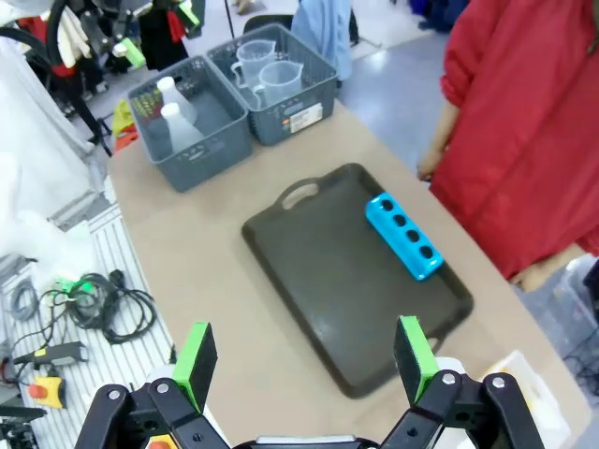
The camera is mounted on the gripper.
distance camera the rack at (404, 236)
approximately 58.0 cm
